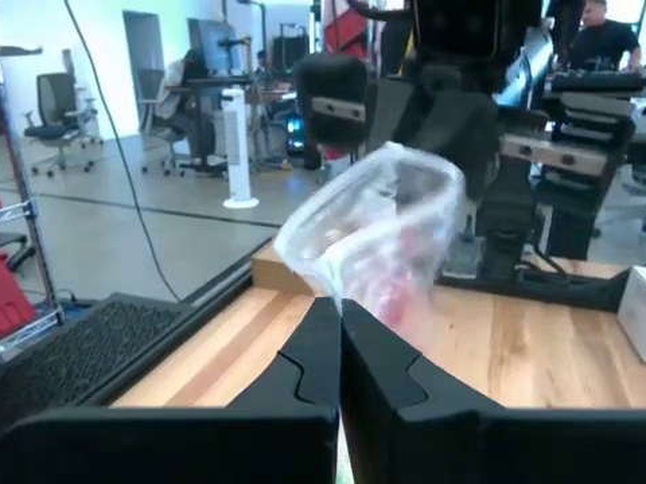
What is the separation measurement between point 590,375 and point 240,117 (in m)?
3.333

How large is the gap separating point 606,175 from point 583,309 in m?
0.487

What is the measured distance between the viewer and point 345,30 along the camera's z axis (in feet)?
11.616

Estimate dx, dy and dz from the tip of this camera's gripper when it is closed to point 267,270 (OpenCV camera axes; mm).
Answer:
(-92, 25, 569)

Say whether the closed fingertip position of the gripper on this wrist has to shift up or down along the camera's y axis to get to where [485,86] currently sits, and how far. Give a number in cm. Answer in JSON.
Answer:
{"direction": "up", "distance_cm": 10.4}

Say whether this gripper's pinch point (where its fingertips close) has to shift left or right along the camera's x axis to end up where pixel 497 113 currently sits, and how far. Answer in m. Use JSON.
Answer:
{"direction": "right", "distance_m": 0.081}

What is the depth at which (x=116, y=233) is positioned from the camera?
3081 mm

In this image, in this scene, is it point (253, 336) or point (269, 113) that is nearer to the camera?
point (253, 336)

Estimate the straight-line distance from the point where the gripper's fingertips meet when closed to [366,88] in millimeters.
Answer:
183

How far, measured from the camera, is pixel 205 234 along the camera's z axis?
3.046 metres

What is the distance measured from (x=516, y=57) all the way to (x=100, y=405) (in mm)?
470

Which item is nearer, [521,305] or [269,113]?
[521,305]

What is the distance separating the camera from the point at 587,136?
220 millimetres

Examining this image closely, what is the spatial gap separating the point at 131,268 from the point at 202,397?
2.297 metres

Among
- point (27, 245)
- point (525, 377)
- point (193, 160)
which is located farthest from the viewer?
point (193, 160)

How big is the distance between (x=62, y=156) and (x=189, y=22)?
2.131m

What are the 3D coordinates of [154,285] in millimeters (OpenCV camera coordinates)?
(-922, 238, 2317)

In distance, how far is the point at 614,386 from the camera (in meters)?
0.483

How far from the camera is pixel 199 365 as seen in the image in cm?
51.0

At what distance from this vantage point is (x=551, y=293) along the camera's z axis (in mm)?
645

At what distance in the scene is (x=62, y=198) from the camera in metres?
3.944

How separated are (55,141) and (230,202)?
2.718m

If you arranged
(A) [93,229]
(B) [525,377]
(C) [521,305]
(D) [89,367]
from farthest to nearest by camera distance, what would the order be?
(A) [93,229] → (D) [89,367] → (C) [521,305] → (B) [525,377]

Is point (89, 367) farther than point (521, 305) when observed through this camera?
Yes

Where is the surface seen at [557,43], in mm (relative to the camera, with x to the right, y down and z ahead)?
(170, -144, 325)

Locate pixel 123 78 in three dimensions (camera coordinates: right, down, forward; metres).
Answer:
(-2.406, -1.967, 5.088)

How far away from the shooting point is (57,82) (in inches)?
194.79
